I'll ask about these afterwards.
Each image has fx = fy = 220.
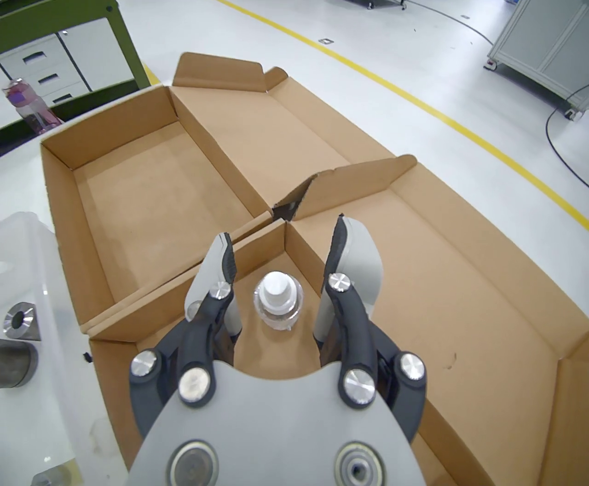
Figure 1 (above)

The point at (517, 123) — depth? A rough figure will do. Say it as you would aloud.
One thousand four hundred fifty-two millimetres.
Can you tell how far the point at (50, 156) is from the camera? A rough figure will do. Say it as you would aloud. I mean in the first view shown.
Three hundred fourteen millimetres.
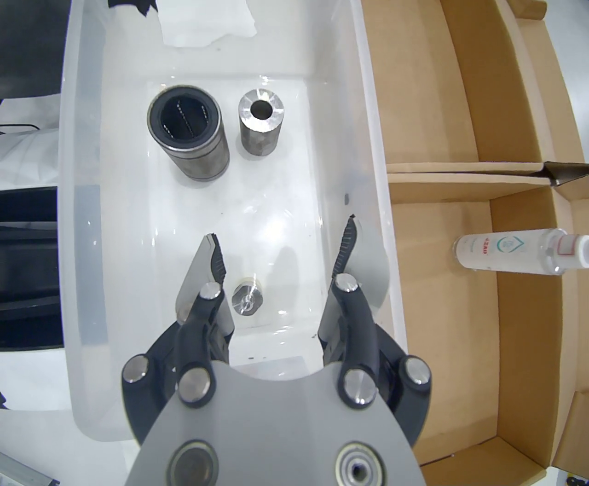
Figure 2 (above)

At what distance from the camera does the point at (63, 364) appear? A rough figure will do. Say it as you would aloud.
Three hundred eighty-four millimetres.
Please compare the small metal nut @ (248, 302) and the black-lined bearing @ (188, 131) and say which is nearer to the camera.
The black-lined bearing.
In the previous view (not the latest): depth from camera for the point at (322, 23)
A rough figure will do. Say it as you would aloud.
Two thousand one hundred sixty millimetres.
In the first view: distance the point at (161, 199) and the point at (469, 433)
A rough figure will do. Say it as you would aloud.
Four hundred twenty-six millimetres.
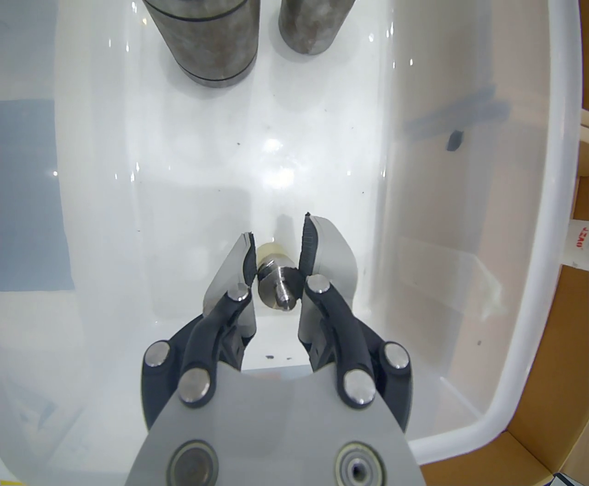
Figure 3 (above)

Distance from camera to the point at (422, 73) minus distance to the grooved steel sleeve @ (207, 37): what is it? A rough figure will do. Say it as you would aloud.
Thirty-four millimetres.
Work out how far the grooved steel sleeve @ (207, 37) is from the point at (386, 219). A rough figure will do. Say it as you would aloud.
One hundred fifty-one millimetres.
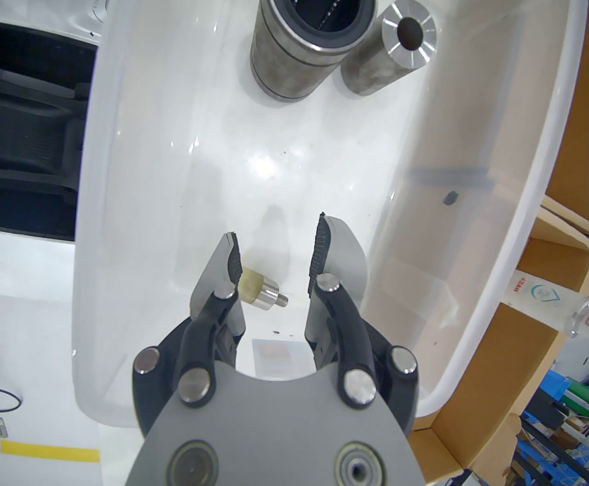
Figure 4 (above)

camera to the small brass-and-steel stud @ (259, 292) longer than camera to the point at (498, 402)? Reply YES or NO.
NO.
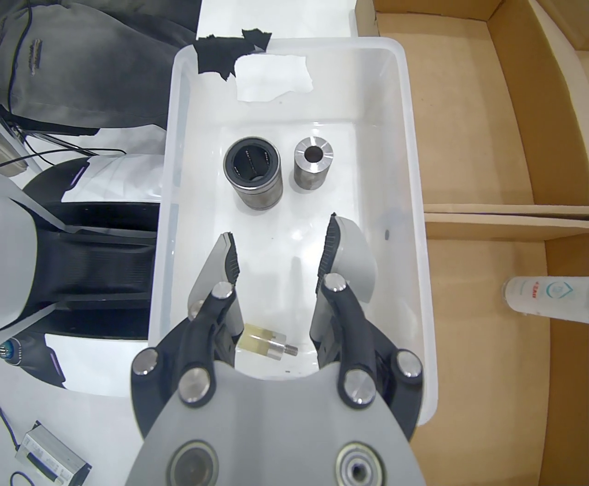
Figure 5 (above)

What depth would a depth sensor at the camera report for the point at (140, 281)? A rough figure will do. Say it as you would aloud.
Five hundred fifty-three millimetres.
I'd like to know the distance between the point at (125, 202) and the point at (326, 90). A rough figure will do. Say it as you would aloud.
Five hundred three millimetres.
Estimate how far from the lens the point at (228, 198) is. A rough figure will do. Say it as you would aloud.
Two hundred sixty-three millimetres.
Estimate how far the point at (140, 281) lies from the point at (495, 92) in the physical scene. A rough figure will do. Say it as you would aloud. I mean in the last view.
Seven hundred seventy-seven millimetres.
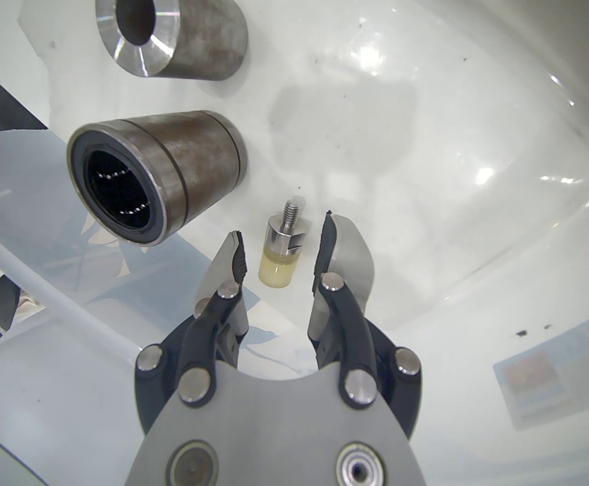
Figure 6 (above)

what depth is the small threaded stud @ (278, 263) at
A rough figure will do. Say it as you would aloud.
One hundred thirty-four millimetres.
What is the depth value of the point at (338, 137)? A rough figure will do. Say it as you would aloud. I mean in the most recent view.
One hundred fourteen millimetres.
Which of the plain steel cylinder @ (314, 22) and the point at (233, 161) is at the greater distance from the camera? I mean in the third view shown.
The point at (233, 161).
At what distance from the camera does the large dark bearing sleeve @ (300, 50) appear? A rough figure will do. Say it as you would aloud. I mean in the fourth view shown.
Ninety-three millimetres.
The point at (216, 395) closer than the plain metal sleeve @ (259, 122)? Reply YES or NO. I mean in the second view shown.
YES.
